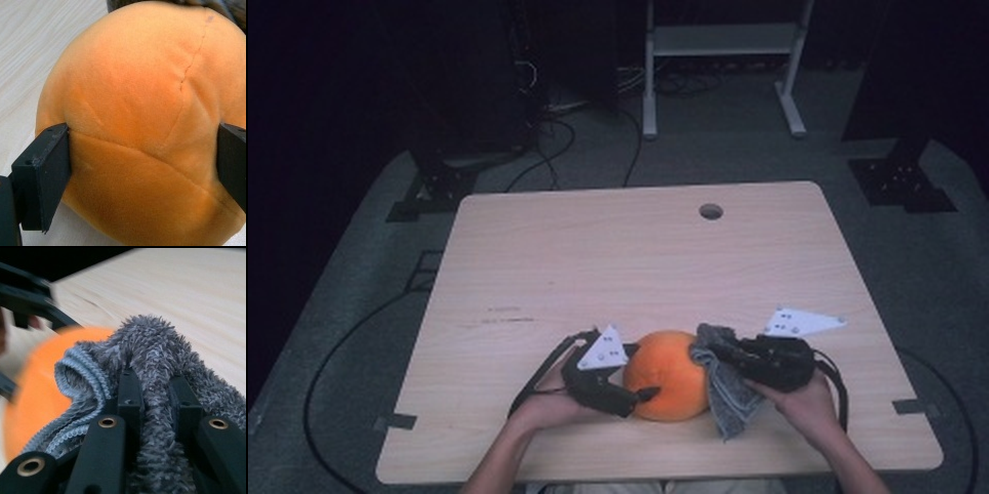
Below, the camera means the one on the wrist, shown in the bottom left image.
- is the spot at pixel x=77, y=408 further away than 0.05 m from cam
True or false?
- True
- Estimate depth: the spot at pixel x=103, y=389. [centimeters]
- Approx. 9.6 cm
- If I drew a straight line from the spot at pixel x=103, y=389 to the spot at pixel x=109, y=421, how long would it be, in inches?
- Approx. 1.1 in
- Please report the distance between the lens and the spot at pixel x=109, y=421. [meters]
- Approx. 0.070 m
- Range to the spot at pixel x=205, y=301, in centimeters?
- Approx. 33.3 cm
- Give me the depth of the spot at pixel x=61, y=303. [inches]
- Approx. 17.0 in
